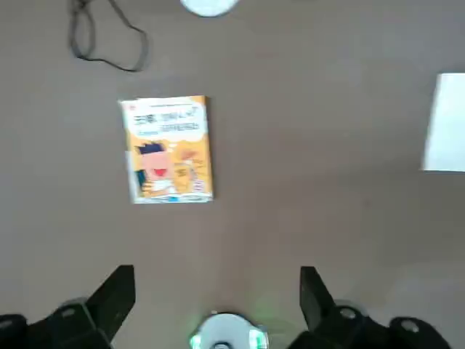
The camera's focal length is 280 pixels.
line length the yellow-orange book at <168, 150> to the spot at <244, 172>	181 mm
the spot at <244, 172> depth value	662 mm
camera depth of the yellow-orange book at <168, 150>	627 mm
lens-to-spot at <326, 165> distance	653 mm
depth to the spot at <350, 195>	668 mm
